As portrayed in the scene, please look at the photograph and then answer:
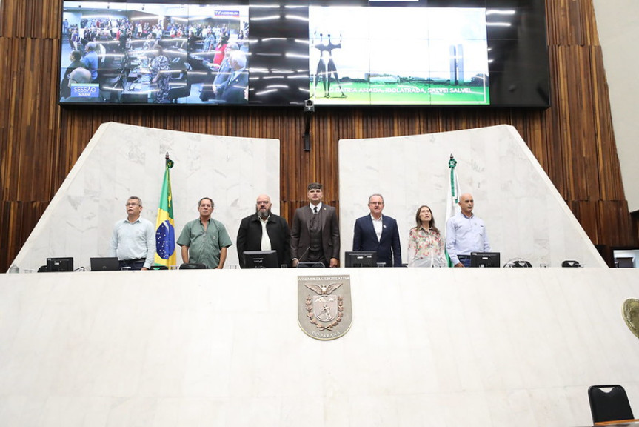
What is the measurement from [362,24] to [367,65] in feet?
2.24

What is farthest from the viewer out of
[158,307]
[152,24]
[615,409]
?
[152,24]

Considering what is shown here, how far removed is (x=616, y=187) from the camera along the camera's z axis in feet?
30.7

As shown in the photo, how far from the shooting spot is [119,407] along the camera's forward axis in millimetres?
3938

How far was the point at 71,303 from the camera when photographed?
4.45m

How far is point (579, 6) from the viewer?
32.1 feet

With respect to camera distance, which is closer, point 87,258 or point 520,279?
point 520,279

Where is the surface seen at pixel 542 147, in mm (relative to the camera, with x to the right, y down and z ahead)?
(3620, -1064, 9500)

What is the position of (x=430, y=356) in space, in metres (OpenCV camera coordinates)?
(0.82, 1.05, 4.30)

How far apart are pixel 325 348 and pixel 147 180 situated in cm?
474

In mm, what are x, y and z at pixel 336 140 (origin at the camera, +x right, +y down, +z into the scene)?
(273, -1168, 9367)

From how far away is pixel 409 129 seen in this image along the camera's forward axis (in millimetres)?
9461

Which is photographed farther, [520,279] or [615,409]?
[520,279]

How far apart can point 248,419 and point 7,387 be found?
170 cm

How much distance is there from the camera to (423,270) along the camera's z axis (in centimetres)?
473

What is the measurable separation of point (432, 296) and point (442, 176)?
13.5 feet

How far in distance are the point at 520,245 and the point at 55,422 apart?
6138mm

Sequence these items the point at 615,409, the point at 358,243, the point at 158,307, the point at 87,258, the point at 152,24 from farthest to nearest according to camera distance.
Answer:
1. the point at 152,24
2. the point at 87,258
3. the point at 358,243
4. the point at 158,307
5. the point at 615,409

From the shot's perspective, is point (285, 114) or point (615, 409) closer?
point (615, 409)

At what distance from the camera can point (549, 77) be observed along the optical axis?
30.5 feet

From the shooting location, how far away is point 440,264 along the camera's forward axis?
5512 millimetres

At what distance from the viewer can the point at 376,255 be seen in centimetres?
493

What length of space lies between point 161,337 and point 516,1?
7974mm
